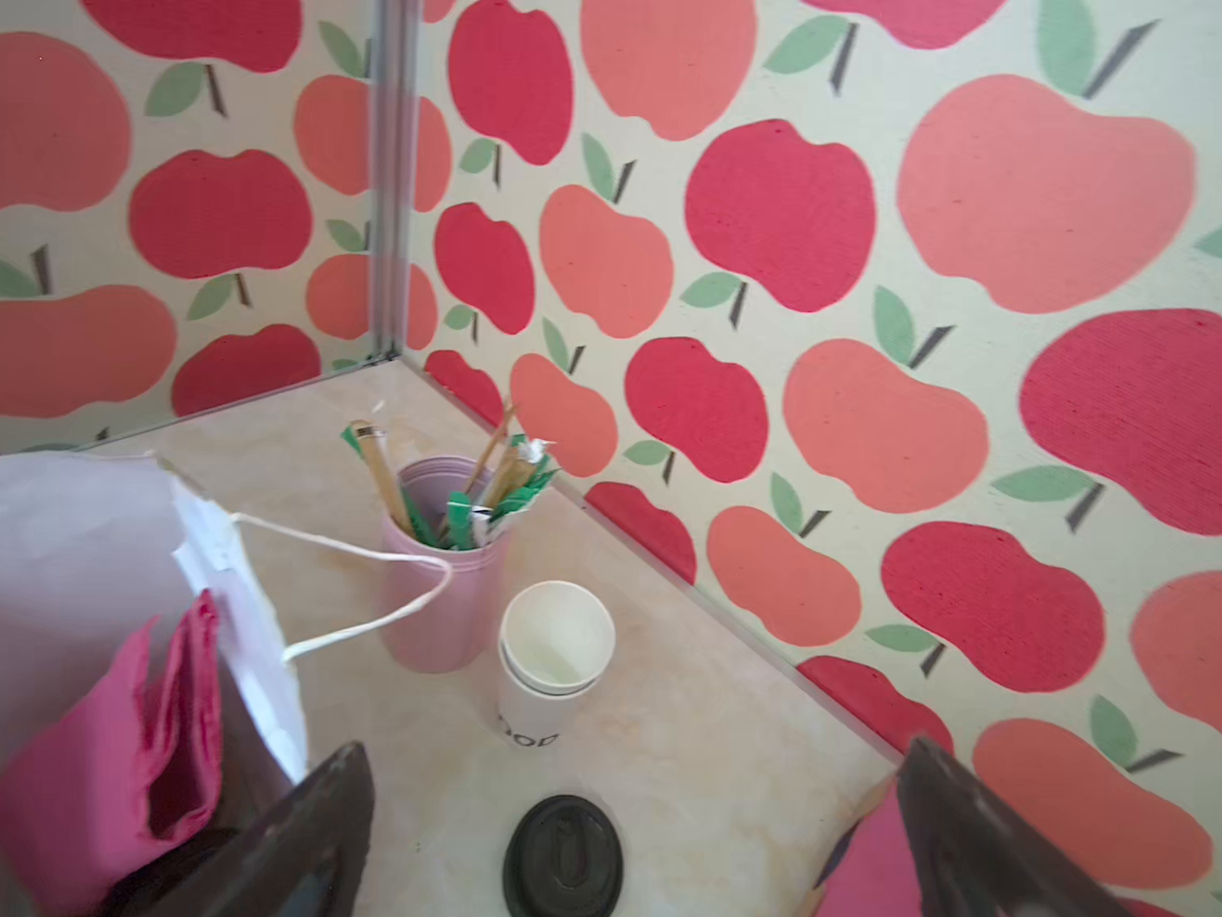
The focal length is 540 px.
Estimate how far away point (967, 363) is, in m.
0.46
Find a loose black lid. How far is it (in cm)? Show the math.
Position in the image: (563, 871)
Edges: (502, 873), (623, 873)
Size in the image = 623 − 502 = 121 px
Real size ≈ 8.8 cm
Distance = focal length × real size ÷ size in the image = 540 × 8.8 ÷ 121 = 39.3 cm
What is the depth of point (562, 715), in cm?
42.9
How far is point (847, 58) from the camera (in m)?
0.44
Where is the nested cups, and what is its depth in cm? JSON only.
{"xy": [555, 653], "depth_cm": 44.4}
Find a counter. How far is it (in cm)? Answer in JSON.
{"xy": [689, 670], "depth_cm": 58.0}
